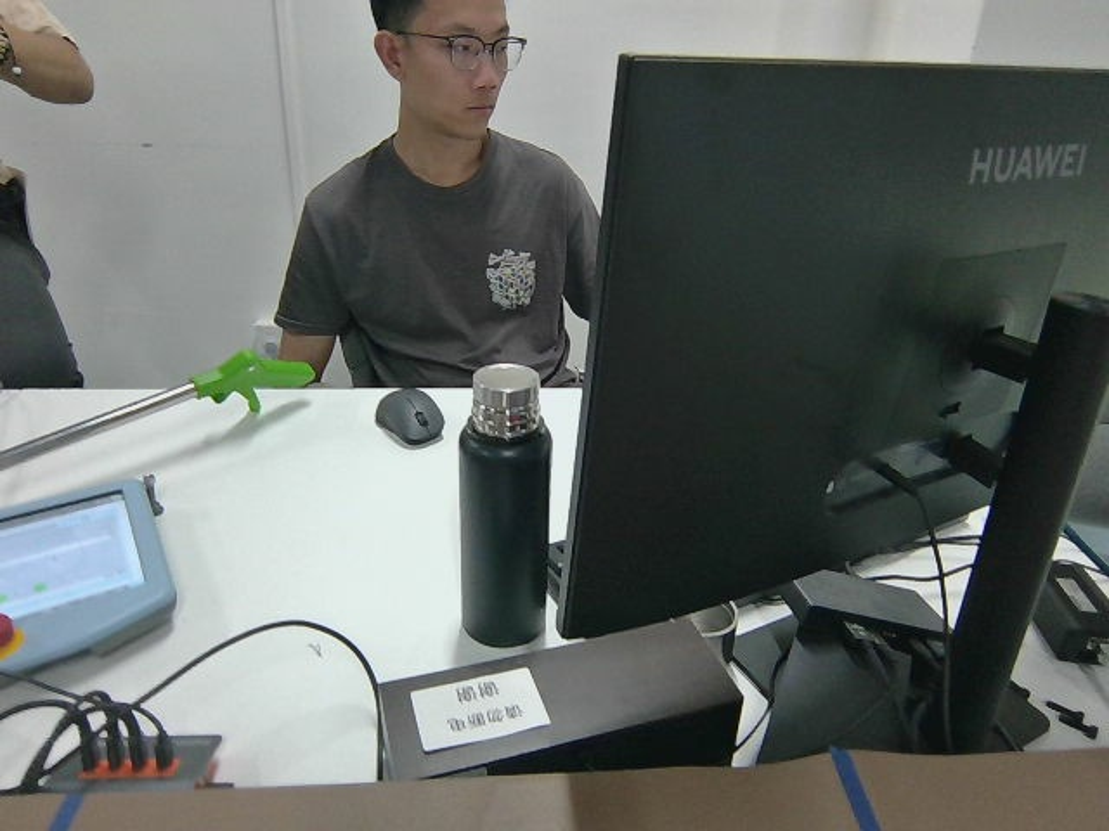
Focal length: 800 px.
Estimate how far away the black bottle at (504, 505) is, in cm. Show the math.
Actual span ≈ 6.7 cm
Opposite edges: (460, 505), (548, 505)
Apparent span = 548 - 460 = 88 px
Distance from the camera = focal length * actual span / apparent span = 800 * 6.7 / 88 = 60.9 cm
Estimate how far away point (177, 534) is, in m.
0.77
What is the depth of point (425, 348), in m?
1.29
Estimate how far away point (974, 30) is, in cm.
145.5
